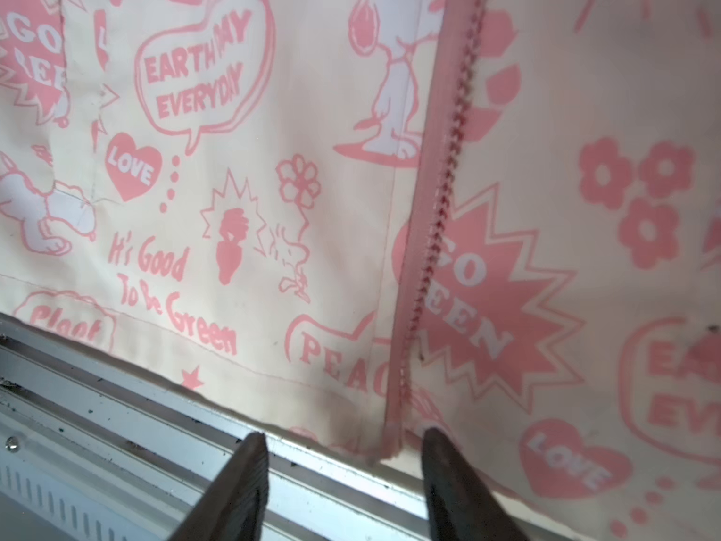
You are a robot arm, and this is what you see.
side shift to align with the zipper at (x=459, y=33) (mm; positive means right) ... +31
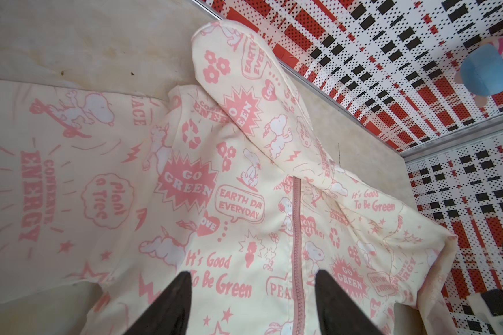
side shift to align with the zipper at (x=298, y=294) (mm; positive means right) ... +57
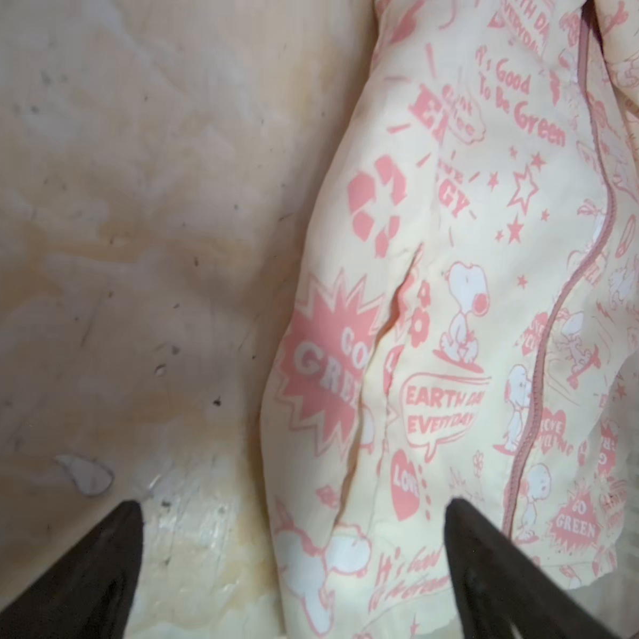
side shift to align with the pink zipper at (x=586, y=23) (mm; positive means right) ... +242
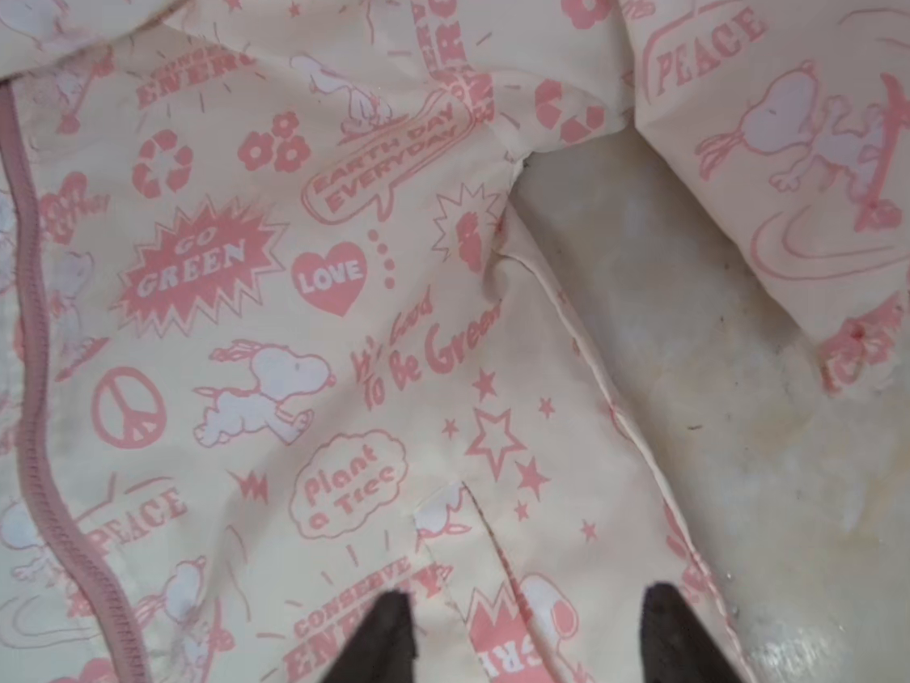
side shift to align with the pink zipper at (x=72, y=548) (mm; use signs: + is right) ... -184
